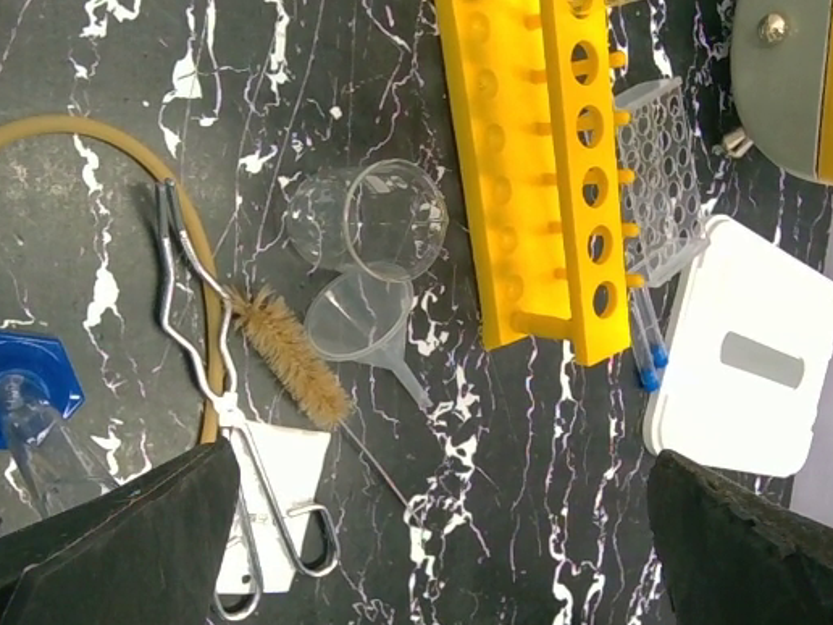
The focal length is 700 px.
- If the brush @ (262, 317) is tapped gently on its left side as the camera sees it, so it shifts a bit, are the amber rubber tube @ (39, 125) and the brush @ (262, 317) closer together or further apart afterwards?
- further apart
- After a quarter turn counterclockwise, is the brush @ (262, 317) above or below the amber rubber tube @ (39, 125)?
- above
